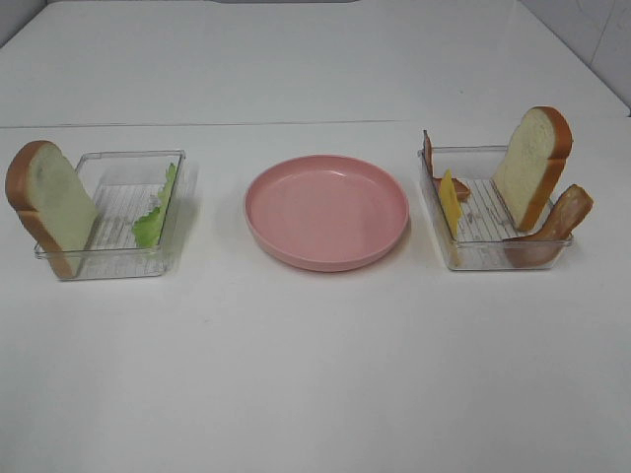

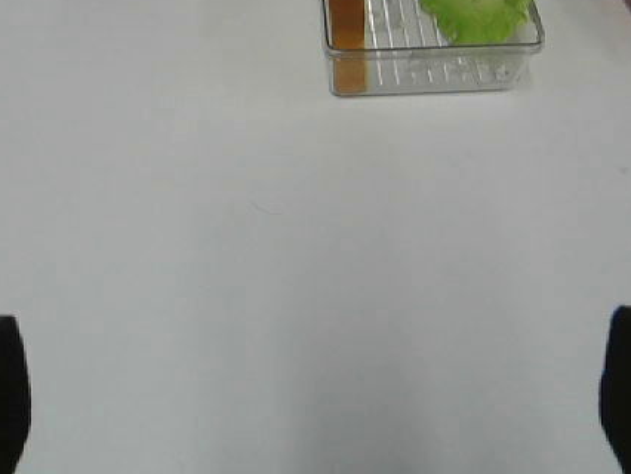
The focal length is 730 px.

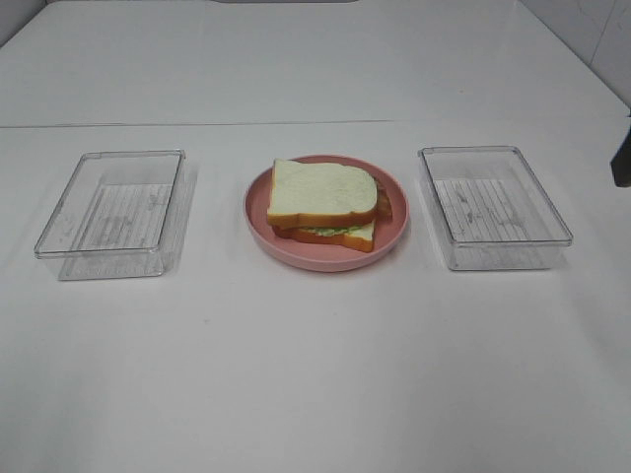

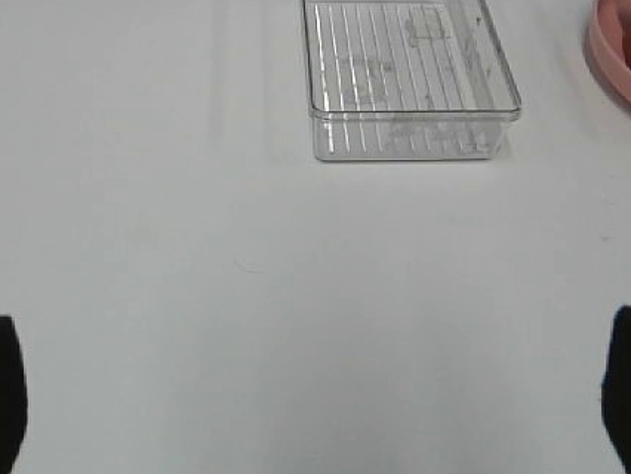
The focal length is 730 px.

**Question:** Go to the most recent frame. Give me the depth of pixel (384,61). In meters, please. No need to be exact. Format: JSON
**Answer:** {"estimate_m": 0.53}

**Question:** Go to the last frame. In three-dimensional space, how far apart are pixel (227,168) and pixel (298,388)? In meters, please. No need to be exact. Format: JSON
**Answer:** {"estimate_m": 0.15}

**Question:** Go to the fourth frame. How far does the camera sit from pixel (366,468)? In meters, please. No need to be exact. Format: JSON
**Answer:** {"estimate_m": 0.36}

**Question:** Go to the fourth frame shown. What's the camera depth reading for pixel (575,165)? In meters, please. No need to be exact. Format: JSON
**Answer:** {"estimate_m": 0.48}

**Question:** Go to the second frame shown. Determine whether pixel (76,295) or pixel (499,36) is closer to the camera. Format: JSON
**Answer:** {"estimate": "pixel (76,295)"}

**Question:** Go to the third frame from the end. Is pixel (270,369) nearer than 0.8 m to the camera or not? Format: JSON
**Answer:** {"estimate": true}

